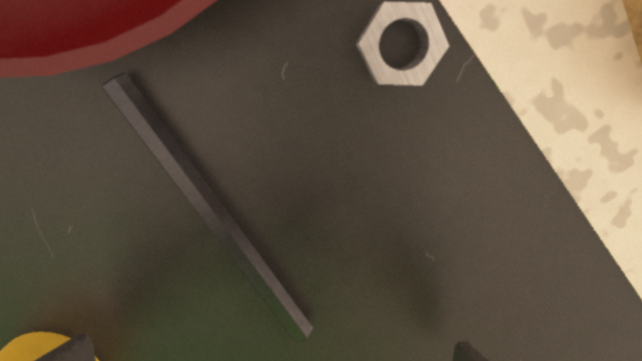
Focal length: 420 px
viewer distance to the point at (x=589, y=109): 3.8 in.
measured depth of the nut seen at (x=427, y=37): 3.4 in.
the point at (x=560, y=120) depth: 3.9 in.
